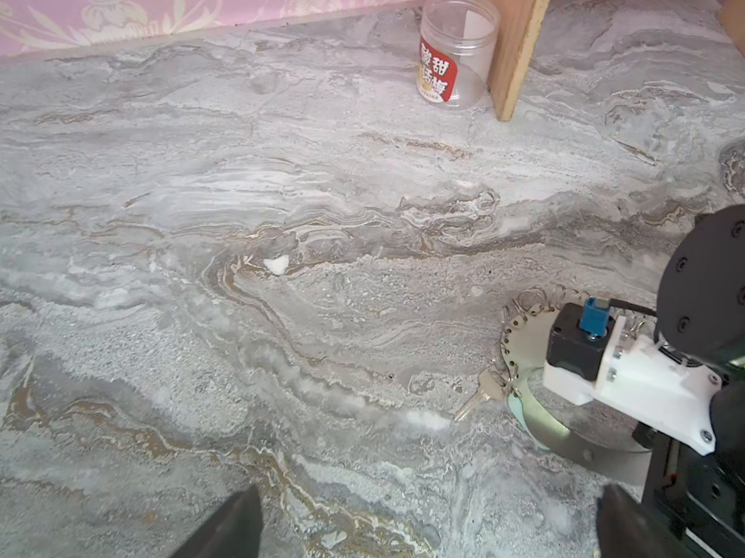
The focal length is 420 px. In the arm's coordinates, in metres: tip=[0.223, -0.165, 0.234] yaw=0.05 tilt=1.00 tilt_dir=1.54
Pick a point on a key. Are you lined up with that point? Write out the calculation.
Key: pixel (494, 390)
Going straight down, the gripper lands at: (385, 526)
Offset right in the picture ~ 0.083 m
Offset up in the picture ~ 0.087 m
Picture right, in the arm's axes = (cos(yaw), sin(yaw)) = (cos(0.05), sin(0.05)) = (0.999, 0.050)
Picture up, in the arm's axes = (-sin(yaw), cos(yaw)) = (-0.050, 0.999)
Move = offset right * picture right + offset up * picture up = 0.083 * (0.999, 0.050) + 0.087 * (-0.050, 0.999) = (0.079, 0.091) m
Goal = tip + move = (0.223, -0.165) + (0.079, 0.091) = (0.302, -0.074) m
Length of the move = sqrt(0.079**2 + 0.091**2) = 0.121 m
Lined up (within 0.02 m)? 0.121 >= 0.02, so no
